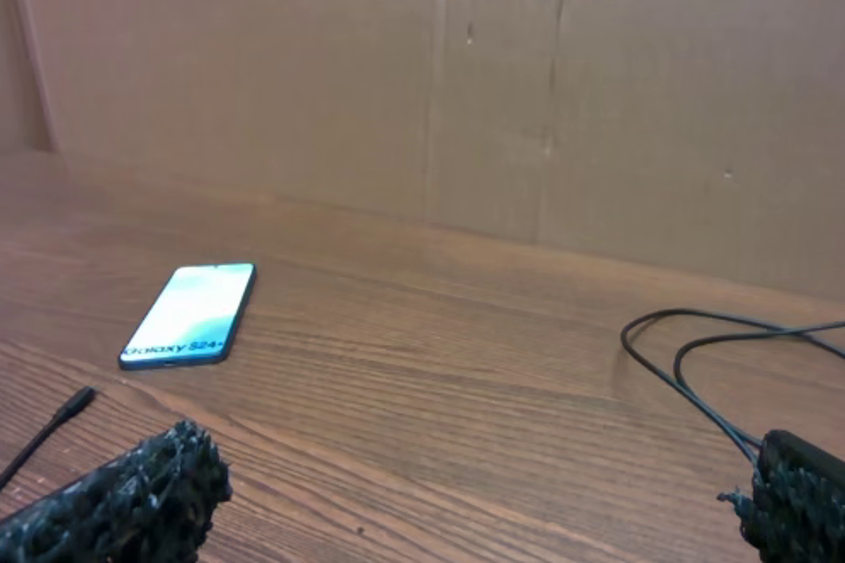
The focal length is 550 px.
- Distance the end effector must still advance to draw level with the phone near x=182, y=335? Use a full sentence.
- Projected onto the approach axis, the distance from the fingertips to the phone near x=182, y=335 comes to 29.5 centimeters.
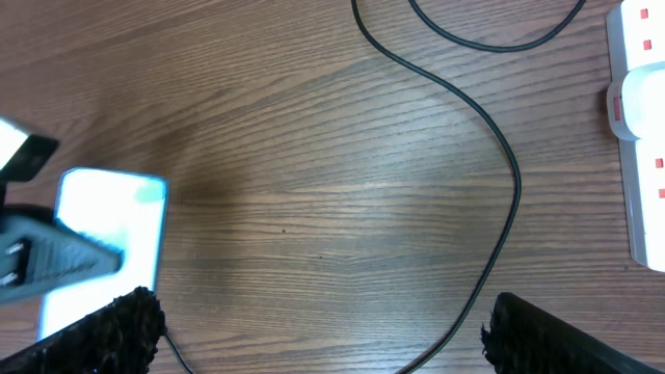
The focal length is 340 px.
- Distance the end effector must still advance to draw level with the phone near x=111, y=203? Use a full sentence.
- Projected onto the approach axis, the distance from the fingertips to the phone near x=111, y=203 comes to 16.1 centimeters.
